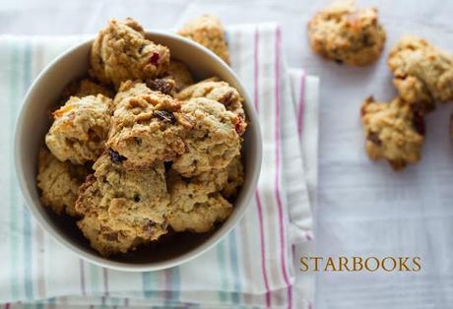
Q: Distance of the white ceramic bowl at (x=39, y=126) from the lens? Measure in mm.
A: 630 millimeters
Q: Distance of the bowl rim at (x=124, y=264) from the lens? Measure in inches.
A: 24.0 inches
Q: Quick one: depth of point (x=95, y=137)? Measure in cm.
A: 58.7 centimeters
